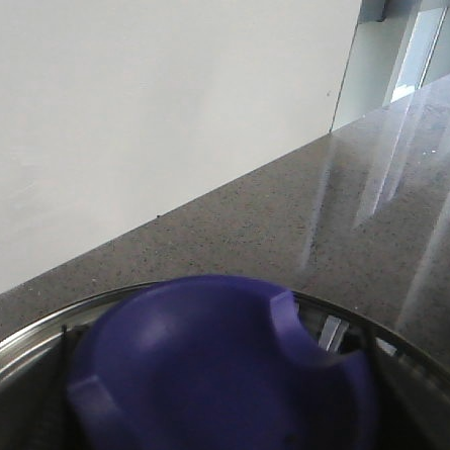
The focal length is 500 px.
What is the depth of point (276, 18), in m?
0.50
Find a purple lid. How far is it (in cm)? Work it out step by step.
Position in the image: (201, 383)
Endpoints: (69, 380), (372, 380)
Size in the image = 372 - 69 = 303 px
Actual size ≈ 5.5 cm
Distance = focal length · actual size / size in the image = 500 · 5.5 / 303 = 9.1 cm
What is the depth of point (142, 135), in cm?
42.1
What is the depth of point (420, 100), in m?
0.91
